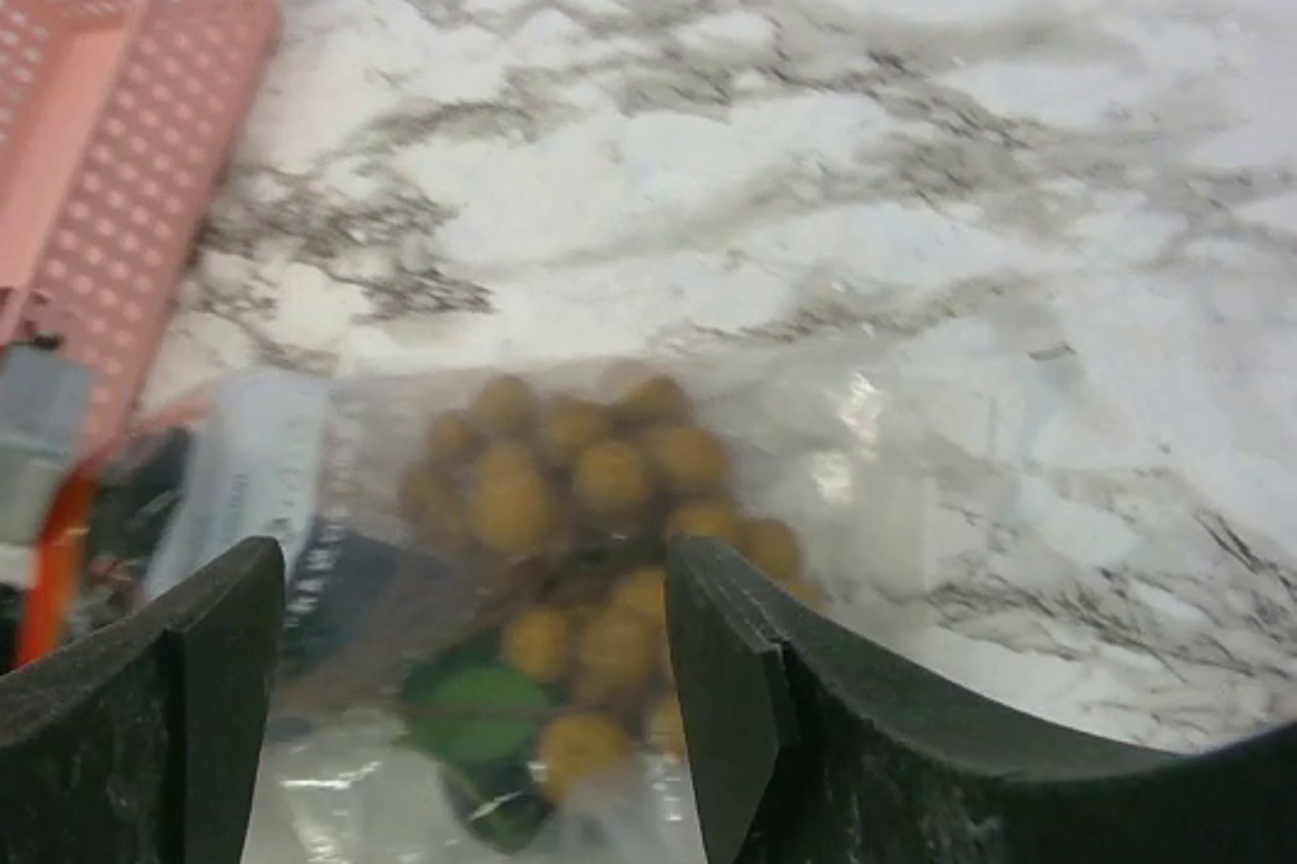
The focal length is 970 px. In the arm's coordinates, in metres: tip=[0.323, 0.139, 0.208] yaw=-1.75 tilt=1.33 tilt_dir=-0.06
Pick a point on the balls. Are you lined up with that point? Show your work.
Balls: pixel (586, 502)
Going straight down, the gripper lands at: (767, 707)
Gap right in the image: about -0.037 m
Gap up in the image: about 0.058 m
Image right, in the arm's axes = (cos(yaw), sin(yaw)) = (cos(-1.75), sin(-1.75)) = (-0.178, -0.984)
Image up, in the arm's axes = (-sin(yaw), cos(yaw)) = (0.984, -0.178)
Move = gap right * image right + gap up * image up = -0.037 * (-0.178, -0.984) + 0.058 * (0.984, -0.178) = (0.064, 0.026) m
New position = tip + move = (0.323, 0.139) + (0.064, 0.026) = (0.387, 0.165) m
Length of the move = sqrt(0.064^2 + 0.026^2) = 0.069 m
Lined up (within 0.02 m)? 0.069 >= 0.02, so no
